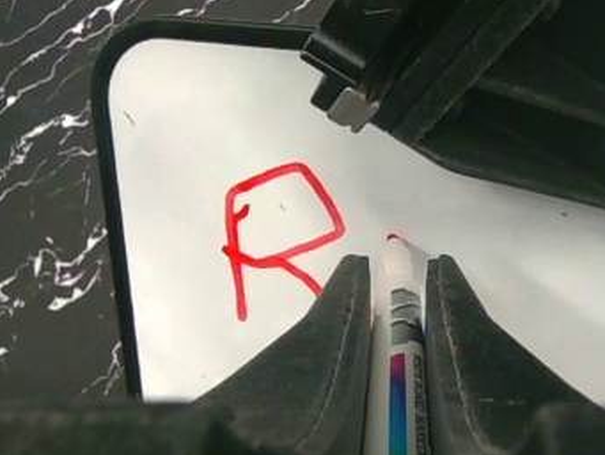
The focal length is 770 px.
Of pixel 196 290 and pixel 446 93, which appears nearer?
pixel 446 93

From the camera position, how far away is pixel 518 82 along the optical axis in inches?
5.06

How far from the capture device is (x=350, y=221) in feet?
0.657

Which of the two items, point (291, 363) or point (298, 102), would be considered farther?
point (298, 102)

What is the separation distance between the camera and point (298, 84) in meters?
0.193

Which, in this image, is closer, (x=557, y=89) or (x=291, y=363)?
(x=291, y=363)

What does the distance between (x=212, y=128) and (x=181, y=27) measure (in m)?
0.027

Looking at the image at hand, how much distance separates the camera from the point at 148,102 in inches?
8.43

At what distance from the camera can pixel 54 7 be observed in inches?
23.13

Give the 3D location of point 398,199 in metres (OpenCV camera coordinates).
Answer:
(0.024, -0.007, 0.192)

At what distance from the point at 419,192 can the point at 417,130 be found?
55 millimetres

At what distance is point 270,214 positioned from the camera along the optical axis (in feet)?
0.692

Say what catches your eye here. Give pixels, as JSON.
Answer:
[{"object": "marker", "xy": [401, 415]}]

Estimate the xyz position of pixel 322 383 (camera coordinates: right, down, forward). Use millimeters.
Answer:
(2, 17, 86)

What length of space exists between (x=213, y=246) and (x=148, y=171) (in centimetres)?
2.8

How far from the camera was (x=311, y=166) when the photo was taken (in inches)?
7.89

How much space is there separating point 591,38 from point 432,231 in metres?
0.075

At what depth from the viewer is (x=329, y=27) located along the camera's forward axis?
0.122 m
